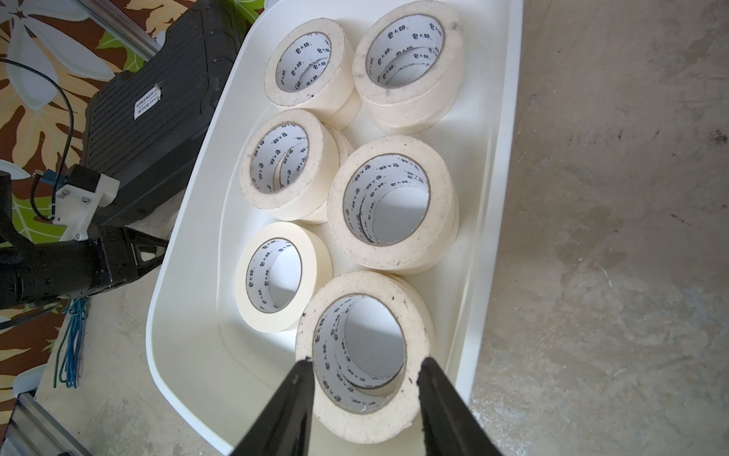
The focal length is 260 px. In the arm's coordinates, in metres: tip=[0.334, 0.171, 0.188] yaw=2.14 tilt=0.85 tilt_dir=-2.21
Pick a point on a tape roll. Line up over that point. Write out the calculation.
Tape roll: pixel (408, 54)
Spot straight below the gripper: (416, 347)
Gap right in the image ≈ 0.000 m
Gap up in the image ≈ 0.310 m
Image right, in the arm's axes = (cos(yaw), sin(yaw)) = (cos(2.14), sin(2.14)) = (-0.539, 0.842)
Image up, in the arm's axes = (-sin(yaw), cos(yaw)) = (-0.842, -0.539)
Move = gap right × image right + gap up × image up = 0.000 × (-0.539, 0.842) + 0.310 × (-0.842, -0.539) = (-0.261, -0.167) m
Goal = tip + move = (0.334, 0.171) + (-0.261, -0.167) = (0.073, 0.004) m
Distance to move = √((-0.261)² + (-0.167)²) = 0.310 m
Already lined up (within 0.02 m)? 0.310 ≥ 0.02, so no
